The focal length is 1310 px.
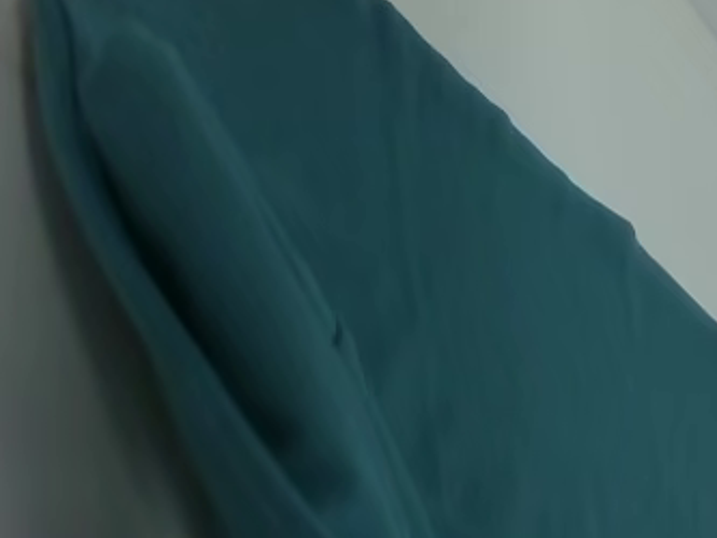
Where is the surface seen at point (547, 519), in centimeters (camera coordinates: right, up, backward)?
(6.4, -8.5, -44.1)

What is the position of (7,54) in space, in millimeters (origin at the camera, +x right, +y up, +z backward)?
(-83, 51, -317)

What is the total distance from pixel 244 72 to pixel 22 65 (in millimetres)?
95

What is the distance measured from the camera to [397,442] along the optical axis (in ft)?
1.247

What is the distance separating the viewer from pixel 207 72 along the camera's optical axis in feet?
1.261

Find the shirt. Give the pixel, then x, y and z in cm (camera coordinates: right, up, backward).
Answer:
(491,405), at (4.5, -4.6, -44.3)

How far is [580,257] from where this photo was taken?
22.66 inches

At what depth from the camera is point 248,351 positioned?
283 mm

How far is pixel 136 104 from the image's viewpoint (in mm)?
285

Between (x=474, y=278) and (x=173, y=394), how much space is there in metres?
0.207

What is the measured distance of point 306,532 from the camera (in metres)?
0.284

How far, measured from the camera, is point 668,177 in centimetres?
75.7

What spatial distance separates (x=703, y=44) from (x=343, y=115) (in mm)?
597

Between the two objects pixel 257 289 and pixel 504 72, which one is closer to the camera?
pixel 257 289

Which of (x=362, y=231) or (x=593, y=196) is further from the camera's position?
(x=593, y=196)

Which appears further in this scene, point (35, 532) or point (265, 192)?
point (265, 192)

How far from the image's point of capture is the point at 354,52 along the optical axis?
472mm

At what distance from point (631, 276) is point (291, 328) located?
0.355 meters
